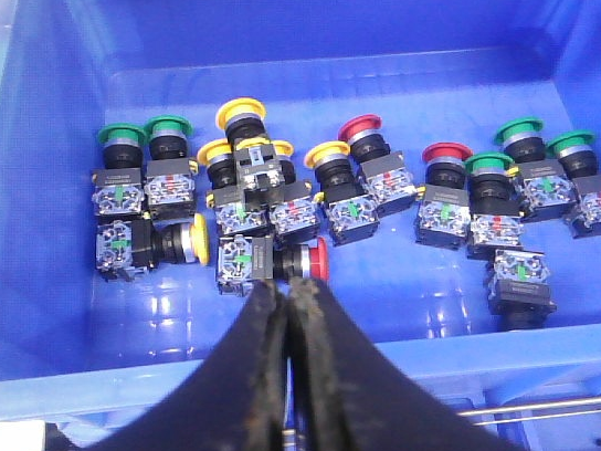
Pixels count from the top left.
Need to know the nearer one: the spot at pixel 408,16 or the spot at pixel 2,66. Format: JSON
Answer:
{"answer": "spot at pixel 2,66"}
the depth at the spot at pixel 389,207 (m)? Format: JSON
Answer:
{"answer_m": 0.413}
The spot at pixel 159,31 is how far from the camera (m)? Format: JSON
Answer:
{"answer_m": 0.442}
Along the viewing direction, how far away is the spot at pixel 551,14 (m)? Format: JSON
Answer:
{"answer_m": 0.466}
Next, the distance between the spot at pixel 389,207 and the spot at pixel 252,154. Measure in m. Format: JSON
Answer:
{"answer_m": 0.114}
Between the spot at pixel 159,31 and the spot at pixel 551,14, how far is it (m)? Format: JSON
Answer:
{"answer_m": 0.335}
